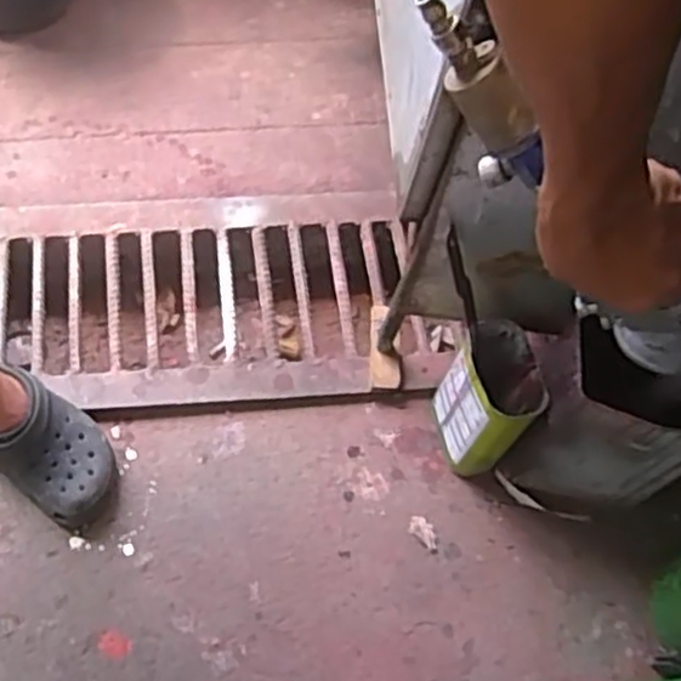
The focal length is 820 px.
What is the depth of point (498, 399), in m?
0.879
